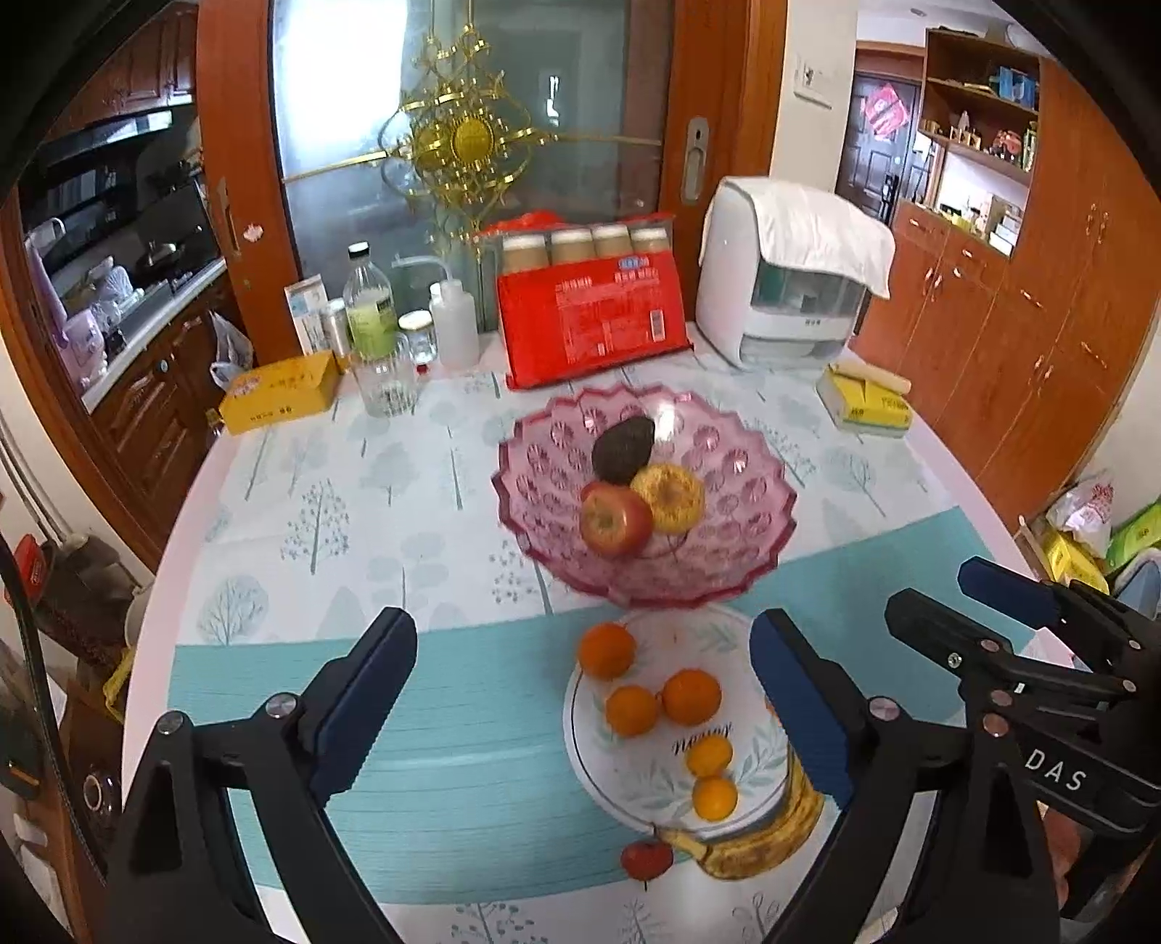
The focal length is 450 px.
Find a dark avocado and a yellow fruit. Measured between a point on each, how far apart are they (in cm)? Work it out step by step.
Dark avocado: at (623, 451), depth ≈ 41.8 cm
Yellow fruit: at (668, 498), depth ≈ 39.6 cm
Gap across the image ≈ 5.8 cm
Depth gap = 41.8 - 39.6 = 2.2 cm
Distance = √(gap across the image² + depth gap²) = √(5.8² + 2.2²) = 6.2 cm
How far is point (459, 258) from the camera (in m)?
0.647
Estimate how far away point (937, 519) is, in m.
0.452
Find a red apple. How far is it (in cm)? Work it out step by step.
Pixel: (615, 520)
Opposite edges: (579, 515), (653, 529)
Size in pixels = √((653 - 579)² + (529 - 515)²) = 75 px
Real size ≈ 6.4 cm
Distance from the camera = focal length × real size / size in pixels = 450 × 6.4 / 75 = 38.4 cm
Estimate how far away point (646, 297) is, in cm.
57.8
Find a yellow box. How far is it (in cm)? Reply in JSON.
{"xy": [279, 392], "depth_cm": 51.3}
